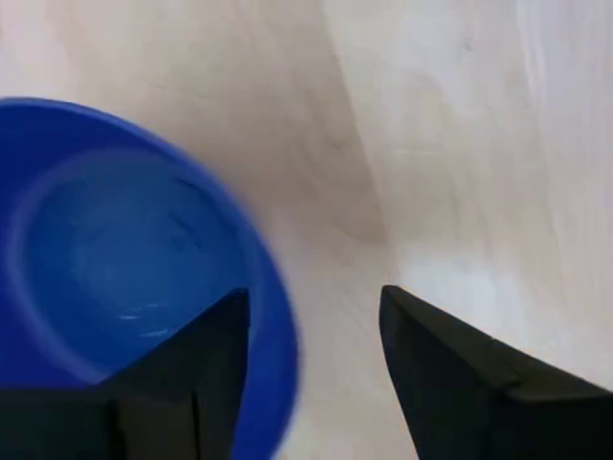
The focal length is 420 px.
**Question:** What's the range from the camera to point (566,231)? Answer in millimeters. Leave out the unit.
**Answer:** 129

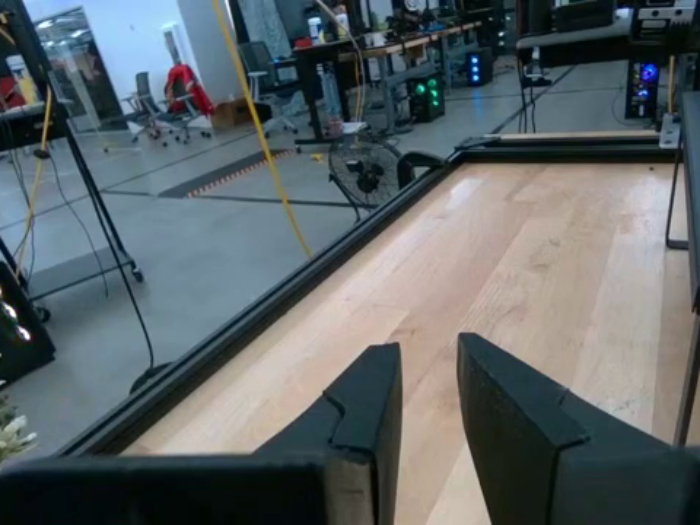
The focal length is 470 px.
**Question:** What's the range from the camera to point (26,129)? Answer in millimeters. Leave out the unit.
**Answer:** 2262

